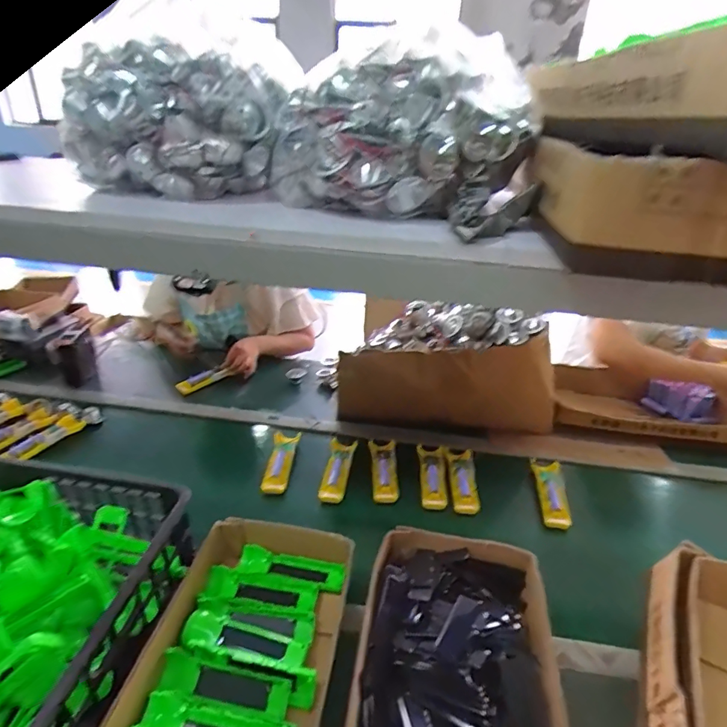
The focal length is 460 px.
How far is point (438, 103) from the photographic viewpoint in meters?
0.463

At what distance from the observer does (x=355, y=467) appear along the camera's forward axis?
3.067 feet

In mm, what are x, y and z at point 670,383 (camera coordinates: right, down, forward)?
(765, 49, 1157)

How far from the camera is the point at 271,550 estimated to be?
716mm

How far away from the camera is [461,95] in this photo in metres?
0.480

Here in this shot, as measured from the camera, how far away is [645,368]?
3.894 feet

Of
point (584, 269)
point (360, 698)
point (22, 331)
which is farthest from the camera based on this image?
point (22, 331)

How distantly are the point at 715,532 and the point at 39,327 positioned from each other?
1769 mm

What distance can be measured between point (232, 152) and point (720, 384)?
3.872 feet

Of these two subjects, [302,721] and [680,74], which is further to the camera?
[302,721]

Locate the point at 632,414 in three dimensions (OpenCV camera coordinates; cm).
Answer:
(69.7, 13.3, 120.2)

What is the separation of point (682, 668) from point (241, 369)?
1034 mm

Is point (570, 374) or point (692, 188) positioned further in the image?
point (570, 374)

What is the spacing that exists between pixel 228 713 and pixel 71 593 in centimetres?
23.9

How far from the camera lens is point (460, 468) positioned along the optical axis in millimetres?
922

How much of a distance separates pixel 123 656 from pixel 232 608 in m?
0.141

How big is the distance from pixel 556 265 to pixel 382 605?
1.569ft

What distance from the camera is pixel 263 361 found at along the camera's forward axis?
1.244m

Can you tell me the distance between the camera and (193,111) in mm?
514

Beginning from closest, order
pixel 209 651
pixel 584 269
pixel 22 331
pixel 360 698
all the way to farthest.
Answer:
pixel 584 269, pixel 360 698, pixel 209 651, pixel 22 331

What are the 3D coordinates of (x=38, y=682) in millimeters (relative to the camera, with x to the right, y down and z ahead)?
(-350, 343, 500)

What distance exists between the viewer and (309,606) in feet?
2.145

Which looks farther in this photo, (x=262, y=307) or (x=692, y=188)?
(x=262, y=307)
